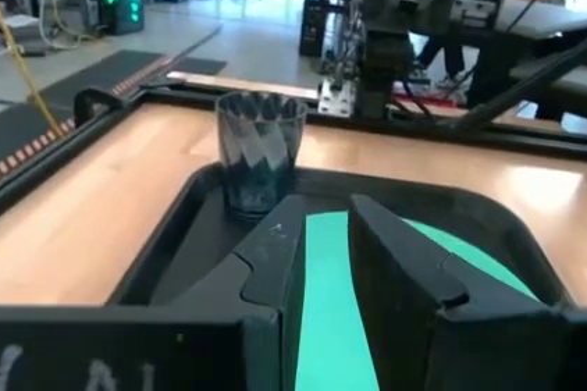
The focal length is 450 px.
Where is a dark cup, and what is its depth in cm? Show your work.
Position in the image: (249, 166)
Opposite edges: (220, 156), (295, 156)
Span in pixels = 295 − 220 = 75 px
Actual span ≈ 7.6 cm
Depth = focal length × actual span ÷ span in pixels = 450 × 7.6 ÷ 75 = 45.6 cm
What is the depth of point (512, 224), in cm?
47.5
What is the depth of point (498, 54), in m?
0.89
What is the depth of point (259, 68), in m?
3.89
